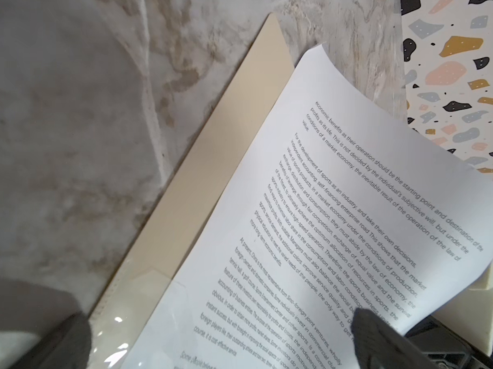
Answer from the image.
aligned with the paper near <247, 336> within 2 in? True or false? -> false
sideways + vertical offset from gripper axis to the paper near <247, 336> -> The gripper should go 2 cm to the right and 8 cm down.
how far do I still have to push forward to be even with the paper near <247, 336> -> About 5 cm, forward only.
